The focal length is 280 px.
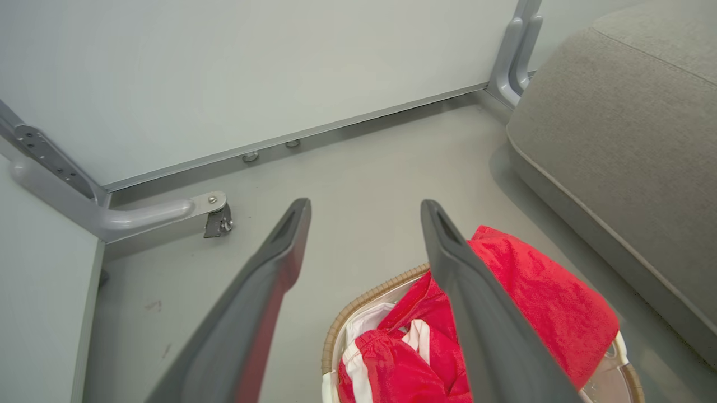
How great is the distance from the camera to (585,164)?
1.318 ft

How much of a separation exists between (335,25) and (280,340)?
0.536m

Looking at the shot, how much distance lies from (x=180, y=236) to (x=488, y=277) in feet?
1.998

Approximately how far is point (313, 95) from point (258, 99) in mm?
110

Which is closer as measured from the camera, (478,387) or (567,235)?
(478,387)

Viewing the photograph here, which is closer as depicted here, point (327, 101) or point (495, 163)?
point (327, 101)

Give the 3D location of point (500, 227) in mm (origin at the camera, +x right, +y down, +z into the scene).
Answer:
(277, 71, 537)

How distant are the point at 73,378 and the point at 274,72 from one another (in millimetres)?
526

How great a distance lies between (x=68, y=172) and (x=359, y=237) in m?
0.535

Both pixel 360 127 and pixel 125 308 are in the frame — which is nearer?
pixel 125 308

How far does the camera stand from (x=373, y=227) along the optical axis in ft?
1.782

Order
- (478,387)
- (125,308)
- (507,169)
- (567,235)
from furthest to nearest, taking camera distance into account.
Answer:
1. (507,169)
2. (567,235)
3. (125,308)
4. (478,387)

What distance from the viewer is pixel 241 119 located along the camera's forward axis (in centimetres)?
53.4

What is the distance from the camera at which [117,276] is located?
1.580ft

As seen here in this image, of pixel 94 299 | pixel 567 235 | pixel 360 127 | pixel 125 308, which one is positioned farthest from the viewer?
pixel 360 127

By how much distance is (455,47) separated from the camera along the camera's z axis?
0.613 meters

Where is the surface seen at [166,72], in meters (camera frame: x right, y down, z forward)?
(-0.309, -0.190, 0.424)

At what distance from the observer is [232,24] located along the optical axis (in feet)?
1.359

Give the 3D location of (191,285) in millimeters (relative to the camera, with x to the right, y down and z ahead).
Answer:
(-298, 167, 472)

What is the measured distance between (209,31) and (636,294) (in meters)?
0.824

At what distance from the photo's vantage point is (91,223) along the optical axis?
40.4 cm

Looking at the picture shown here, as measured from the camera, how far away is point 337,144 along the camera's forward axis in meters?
0.698

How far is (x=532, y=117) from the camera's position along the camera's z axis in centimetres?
46.4
